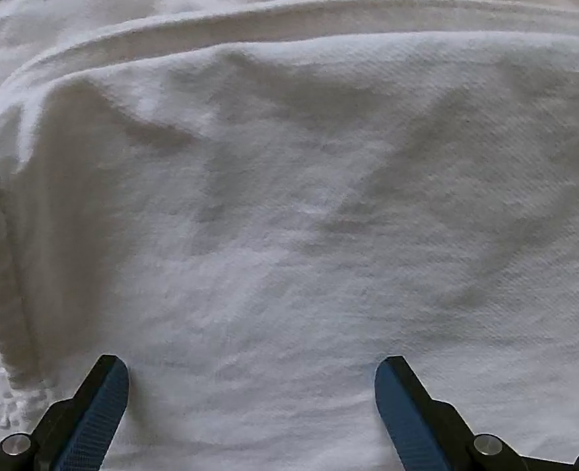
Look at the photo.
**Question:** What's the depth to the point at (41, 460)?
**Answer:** 6.1 centimetres

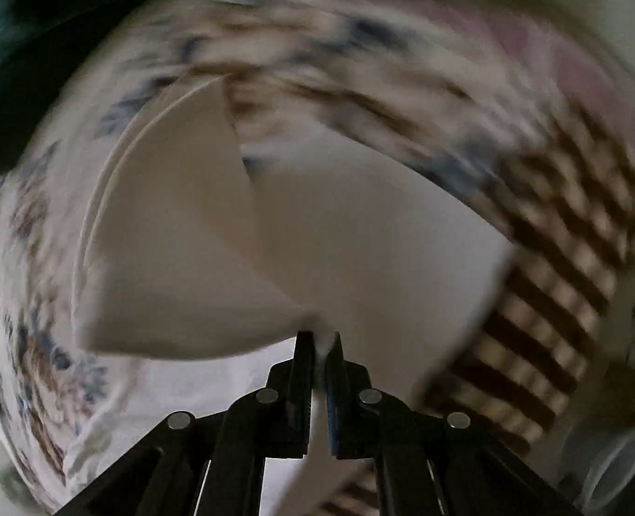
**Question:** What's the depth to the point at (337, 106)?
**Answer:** 16.7 centimetres

